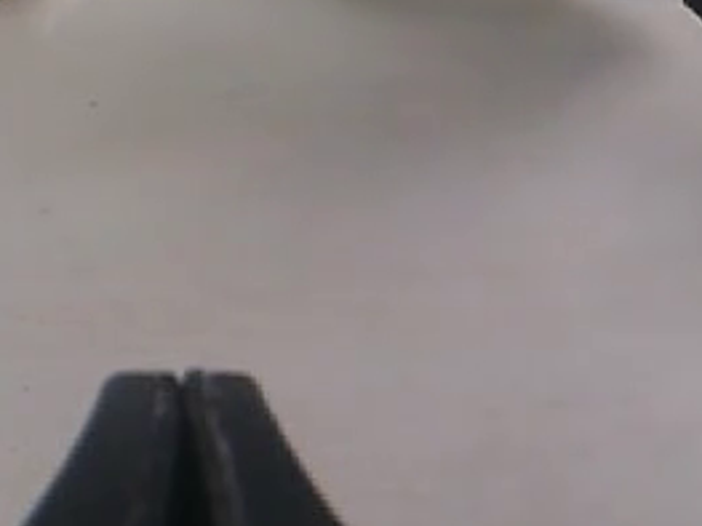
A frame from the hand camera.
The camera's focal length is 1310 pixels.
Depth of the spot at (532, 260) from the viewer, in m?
approx. 0.472 m
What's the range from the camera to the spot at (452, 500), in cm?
approx. 39.8 cm
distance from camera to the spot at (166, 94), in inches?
approx. 19.7 in
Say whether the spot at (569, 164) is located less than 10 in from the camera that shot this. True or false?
false
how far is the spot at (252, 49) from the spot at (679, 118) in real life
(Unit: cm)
approx. 17.2 cm
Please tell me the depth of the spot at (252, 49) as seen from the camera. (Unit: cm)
approx. 52.9 cm
